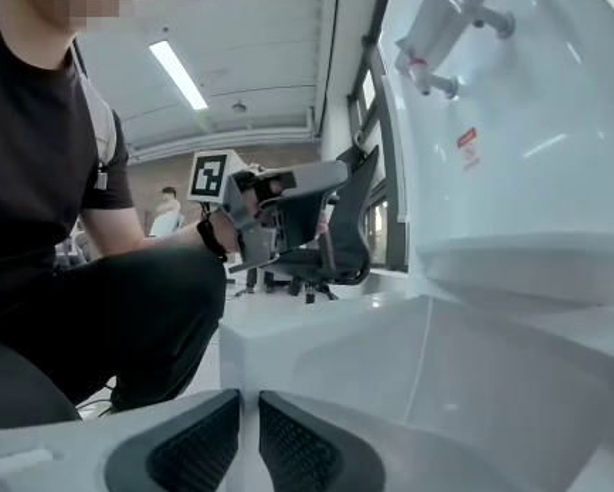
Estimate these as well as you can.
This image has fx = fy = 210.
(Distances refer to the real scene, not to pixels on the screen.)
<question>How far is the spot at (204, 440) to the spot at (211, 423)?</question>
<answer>Somewhere around 0.008 m.</answer>
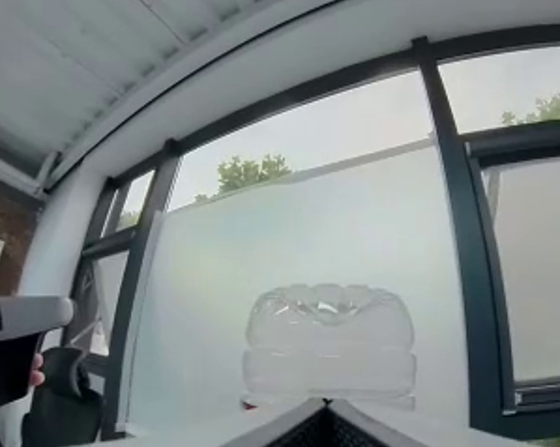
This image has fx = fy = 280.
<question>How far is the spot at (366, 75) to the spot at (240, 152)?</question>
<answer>Somewhere around 0.751 m.</answer>
